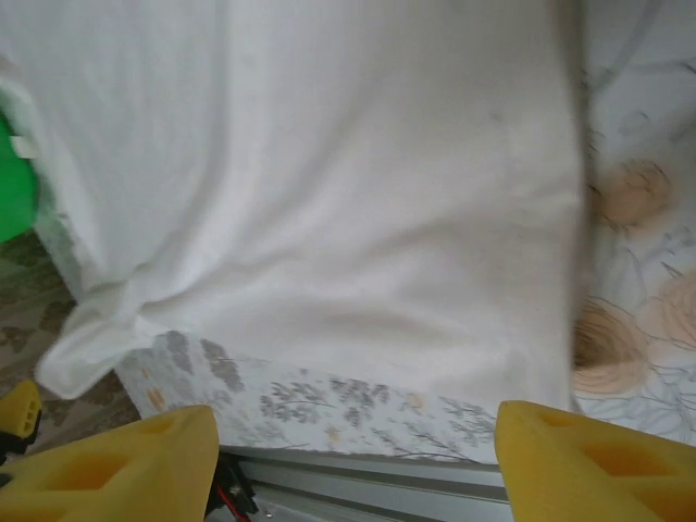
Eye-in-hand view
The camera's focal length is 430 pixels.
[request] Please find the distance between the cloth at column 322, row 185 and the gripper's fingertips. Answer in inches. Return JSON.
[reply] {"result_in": 5.2}
